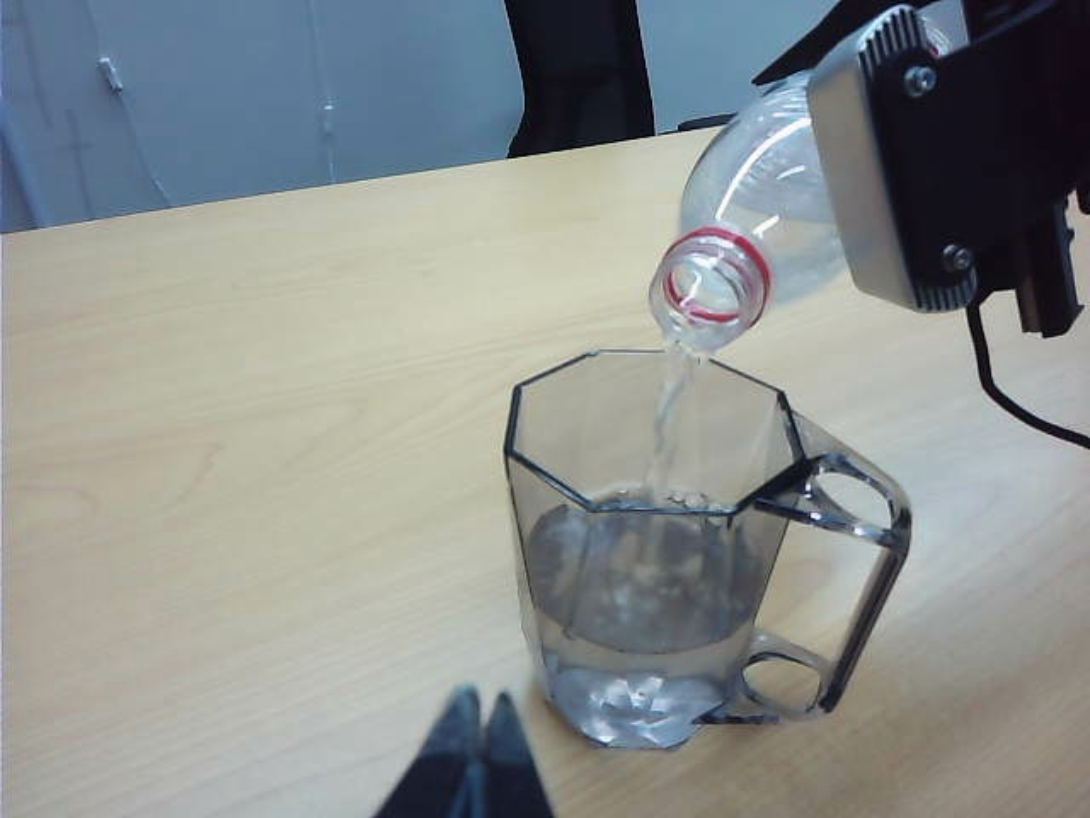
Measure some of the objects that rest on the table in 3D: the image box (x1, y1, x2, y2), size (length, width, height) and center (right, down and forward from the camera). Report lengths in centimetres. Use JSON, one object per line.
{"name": "clear plastic mug", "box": [504, 351, 911, 748], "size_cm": [18.2, 9.0, 10.2], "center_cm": [7.8, 3.9, 24.6]}

